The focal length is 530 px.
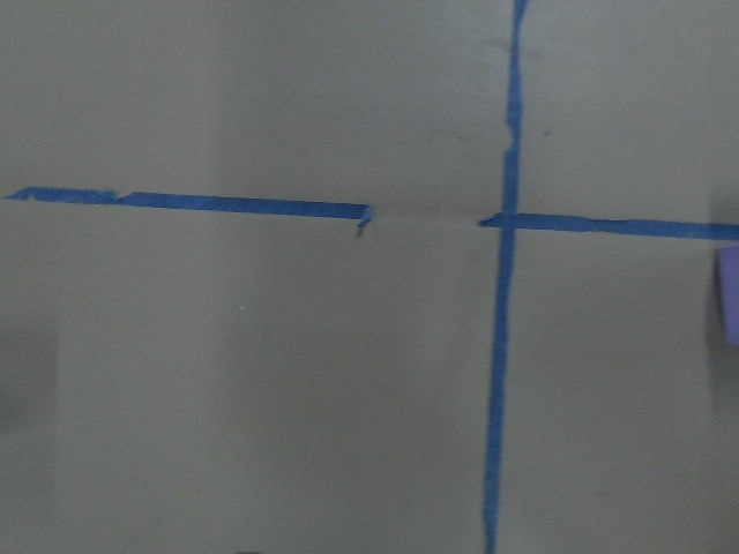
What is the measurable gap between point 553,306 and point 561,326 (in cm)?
1.4

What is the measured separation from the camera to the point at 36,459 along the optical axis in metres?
0.376

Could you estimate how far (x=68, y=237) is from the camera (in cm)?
37.4

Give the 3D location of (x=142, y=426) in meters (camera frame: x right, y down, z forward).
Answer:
(-0.158, 0.105, 0.369)

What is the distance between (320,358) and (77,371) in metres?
0.173

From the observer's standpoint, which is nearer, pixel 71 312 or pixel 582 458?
pixel 582 458

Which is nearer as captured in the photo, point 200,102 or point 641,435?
point 641,435

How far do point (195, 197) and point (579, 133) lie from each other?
0.257m

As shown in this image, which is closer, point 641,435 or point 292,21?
point 641,435

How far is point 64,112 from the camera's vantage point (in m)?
0.374

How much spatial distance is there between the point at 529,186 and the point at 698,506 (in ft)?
0.746

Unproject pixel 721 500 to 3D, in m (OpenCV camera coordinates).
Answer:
(0.219, 0.141, 0.332)

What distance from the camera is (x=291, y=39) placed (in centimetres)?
35.9

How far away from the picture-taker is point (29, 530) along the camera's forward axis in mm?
376

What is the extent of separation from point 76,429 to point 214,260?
0.155 m

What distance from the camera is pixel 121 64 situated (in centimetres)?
37.0

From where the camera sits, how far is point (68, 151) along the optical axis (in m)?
0.374

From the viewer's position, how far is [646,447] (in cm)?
33.7

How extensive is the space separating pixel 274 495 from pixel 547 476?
18.0 cm

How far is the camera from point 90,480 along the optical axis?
37.2cm

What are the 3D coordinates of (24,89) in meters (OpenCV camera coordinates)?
(-0.246, -0.132, 0.377)
